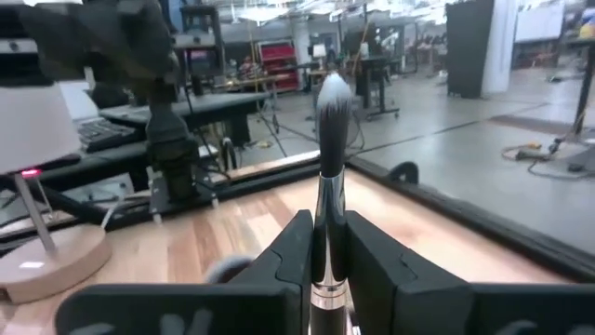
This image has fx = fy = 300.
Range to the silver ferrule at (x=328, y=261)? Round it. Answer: approx. 9 cm
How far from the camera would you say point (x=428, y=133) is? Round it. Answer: approx. 377 cm
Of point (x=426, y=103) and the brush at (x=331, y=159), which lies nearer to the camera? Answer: the brush at (x=331, y=159)
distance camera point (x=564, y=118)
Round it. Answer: approx. 351 cm
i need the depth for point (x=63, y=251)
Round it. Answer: approx. 43 cm
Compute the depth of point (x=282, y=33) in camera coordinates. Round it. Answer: approx. 483 cm
